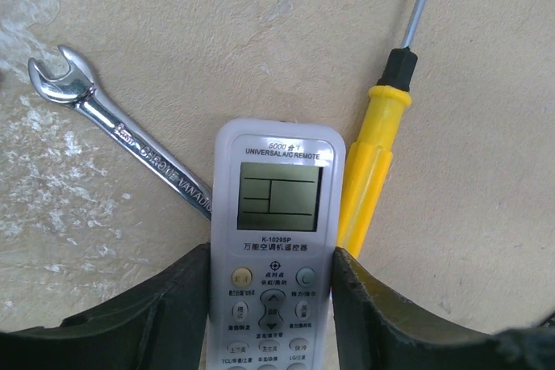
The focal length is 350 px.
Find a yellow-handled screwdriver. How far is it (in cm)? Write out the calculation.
Pixel: (367, 178)
Edges: (364, 120), (397, 131)
Apparent span = sqrt((397 - 364)^2 + (131 - 120)^2) = 35 px
Actual span ≈ 1.5 cm
Depth = focal length * actual span / apparent span = 350 * 1.5 / 35 = 15.0 cm
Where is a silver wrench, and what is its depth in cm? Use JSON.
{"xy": [122, 134], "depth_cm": 13.6}
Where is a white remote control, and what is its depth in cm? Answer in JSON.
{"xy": [278, 242], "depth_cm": 12.3}
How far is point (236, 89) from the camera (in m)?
0.146
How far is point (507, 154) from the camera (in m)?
0.184
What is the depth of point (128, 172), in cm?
14.0
